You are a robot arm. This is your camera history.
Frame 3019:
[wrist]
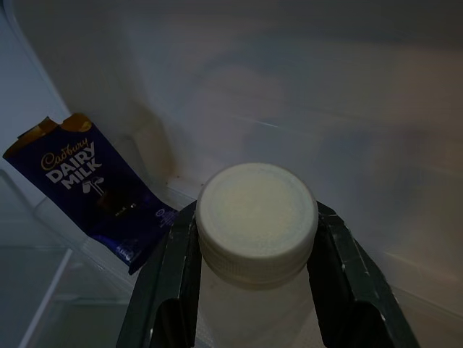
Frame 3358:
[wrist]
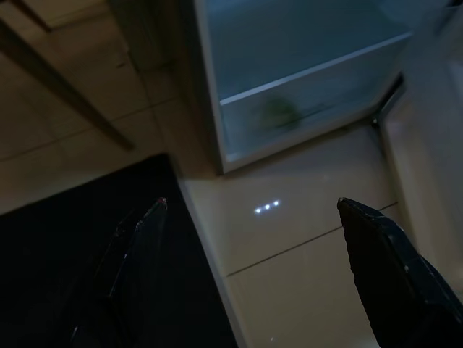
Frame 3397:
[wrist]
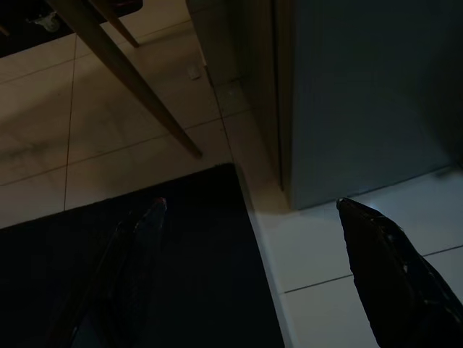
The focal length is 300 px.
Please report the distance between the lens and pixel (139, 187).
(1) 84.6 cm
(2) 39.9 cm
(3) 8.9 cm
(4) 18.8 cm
1
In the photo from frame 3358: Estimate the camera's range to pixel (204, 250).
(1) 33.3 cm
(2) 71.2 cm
2
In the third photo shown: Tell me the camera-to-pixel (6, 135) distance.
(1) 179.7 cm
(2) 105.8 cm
2
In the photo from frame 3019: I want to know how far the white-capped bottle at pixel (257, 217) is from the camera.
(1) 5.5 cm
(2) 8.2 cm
2
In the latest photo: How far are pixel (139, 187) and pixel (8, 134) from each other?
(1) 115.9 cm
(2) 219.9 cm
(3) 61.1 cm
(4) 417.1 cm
3
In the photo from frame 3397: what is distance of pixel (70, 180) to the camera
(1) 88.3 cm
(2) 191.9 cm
1
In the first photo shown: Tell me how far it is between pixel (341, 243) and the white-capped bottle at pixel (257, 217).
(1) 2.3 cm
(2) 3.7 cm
1
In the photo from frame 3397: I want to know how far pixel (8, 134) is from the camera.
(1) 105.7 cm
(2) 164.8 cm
1
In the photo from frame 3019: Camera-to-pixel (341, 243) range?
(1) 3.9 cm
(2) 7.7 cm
2
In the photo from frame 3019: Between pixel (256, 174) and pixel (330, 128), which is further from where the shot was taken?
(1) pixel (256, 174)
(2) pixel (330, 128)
2
